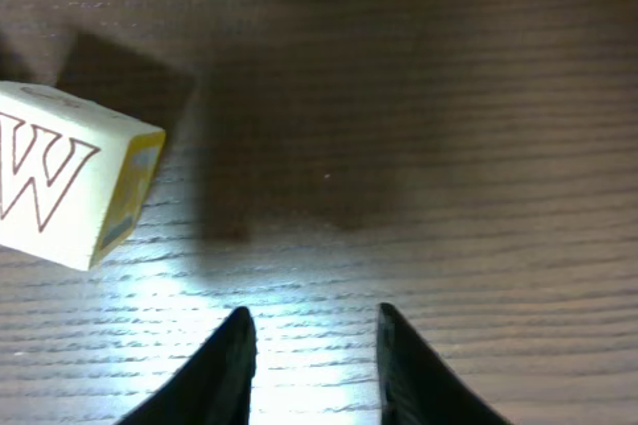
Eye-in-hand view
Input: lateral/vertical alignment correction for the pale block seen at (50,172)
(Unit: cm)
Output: left 4.9 centimeters, up 3.9 centimeters
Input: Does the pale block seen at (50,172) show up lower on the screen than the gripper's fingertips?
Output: no
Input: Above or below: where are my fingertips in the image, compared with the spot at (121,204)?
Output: below
